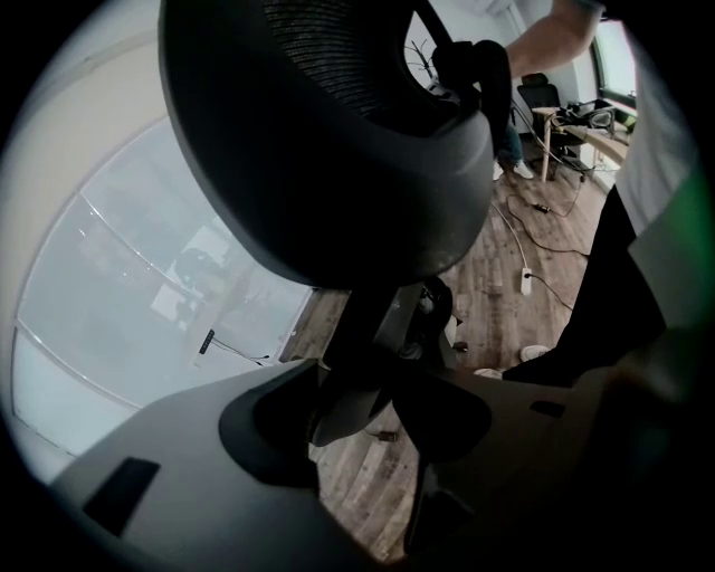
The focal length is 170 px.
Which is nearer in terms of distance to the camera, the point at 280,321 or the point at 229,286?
the point at 229,286

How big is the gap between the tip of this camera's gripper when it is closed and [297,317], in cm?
192.1

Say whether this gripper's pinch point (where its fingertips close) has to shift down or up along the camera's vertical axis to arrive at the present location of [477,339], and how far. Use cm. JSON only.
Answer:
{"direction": "down", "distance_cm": 28.5}

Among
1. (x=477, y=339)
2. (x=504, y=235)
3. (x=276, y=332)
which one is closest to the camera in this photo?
(x=477, y=339)

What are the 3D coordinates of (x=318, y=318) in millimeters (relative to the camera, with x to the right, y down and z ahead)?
(-394, 369, 1711)

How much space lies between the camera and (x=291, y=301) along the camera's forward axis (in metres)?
1.787

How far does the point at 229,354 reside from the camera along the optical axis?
123.1cm

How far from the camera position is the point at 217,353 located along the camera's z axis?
3.747 feet

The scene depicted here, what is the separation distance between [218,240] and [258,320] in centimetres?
82.0

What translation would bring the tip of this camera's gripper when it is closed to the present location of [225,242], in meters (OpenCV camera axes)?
(-1.154, -0.409, 1.119)

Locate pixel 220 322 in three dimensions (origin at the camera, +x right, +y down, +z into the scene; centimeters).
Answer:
(-116.9, 33.3, 119.9)

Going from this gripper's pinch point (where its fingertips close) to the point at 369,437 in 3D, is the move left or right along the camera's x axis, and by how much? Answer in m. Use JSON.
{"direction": "right", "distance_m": 0.074}

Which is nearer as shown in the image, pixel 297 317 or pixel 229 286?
pixel 229 286

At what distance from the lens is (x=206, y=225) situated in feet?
3.591

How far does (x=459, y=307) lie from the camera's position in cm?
103.8

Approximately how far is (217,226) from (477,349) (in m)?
2.145

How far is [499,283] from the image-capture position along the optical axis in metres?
0.954

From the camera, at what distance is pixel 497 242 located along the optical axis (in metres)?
1.102

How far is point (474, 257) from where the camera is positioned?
1.164 meters

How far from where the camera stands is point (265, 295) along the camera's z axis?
1.547 m

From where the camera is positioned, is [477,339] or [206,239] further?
[206,239]

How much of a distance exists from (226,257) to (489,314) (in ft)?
6.740

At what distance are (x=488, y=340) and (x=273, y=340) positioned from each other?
6.081ft

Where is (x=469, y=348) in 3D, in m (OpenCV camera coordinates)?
(0.682, 0.389, 0.870)

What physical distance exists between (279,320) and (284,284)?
38.5 cm

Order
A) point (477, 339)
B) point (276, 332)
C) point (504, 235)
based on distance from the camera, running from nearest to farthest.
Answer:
point (477, 339)
point (504, 235)
point (276, 332)

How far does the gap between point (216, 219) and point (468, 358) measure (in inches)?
84.68
